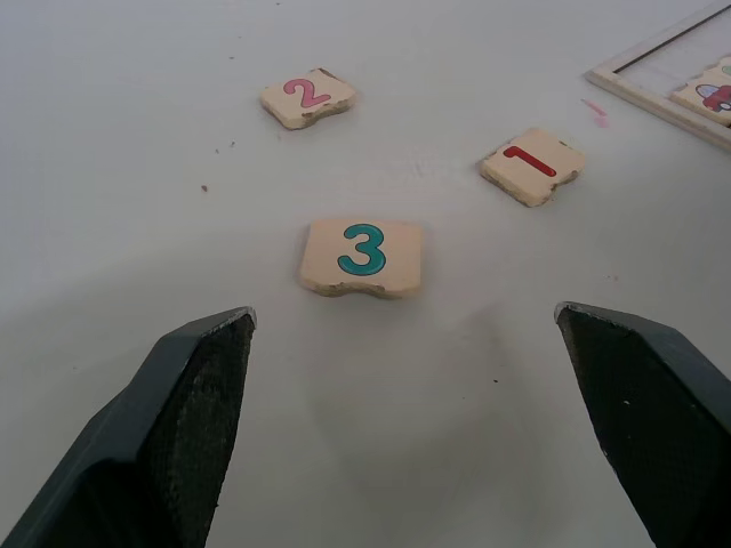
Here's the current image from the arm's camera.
| which nearer the spot at pixel (637, 338) vs the spot at pixel (600, 112) | spot at pixel (637, 338) |
| the spot at pixel (411, 386) z distance from camera (cm) | 11.8 |
| more remote of the spot at pixel (266, 139) and the spot at pixel (427, 270) | spot at pixel (266, 139) |
| estimated depth of the spot at pixel (666, 363) (cm) | 6.7 |
